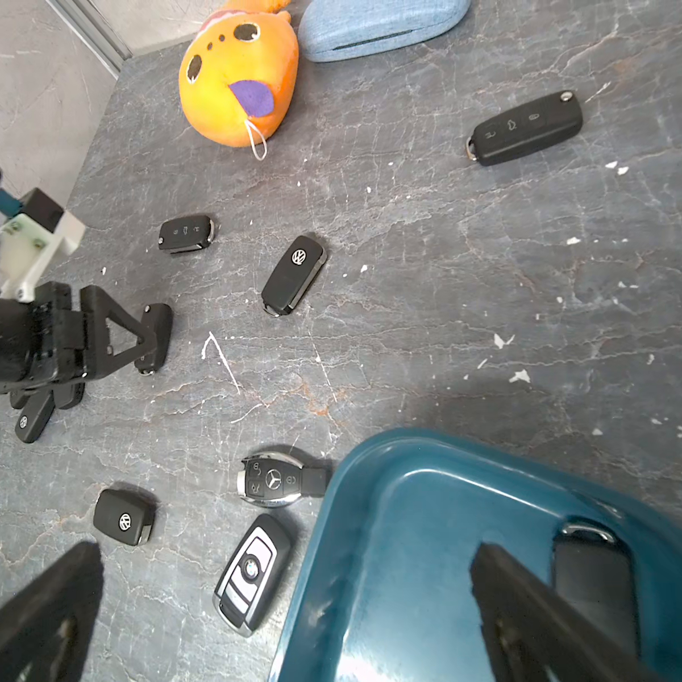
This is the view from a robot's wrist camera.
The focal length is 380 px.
(1) how far ahead of the gripper tips is the black car key at <537, 124> along its axis
Report lengths in mm.
Solution: 232 mm
(2) how far left-right is the black car key at <537, 124> relative to the hand
Report lengths in mm.
Solution: 165 mm to the right
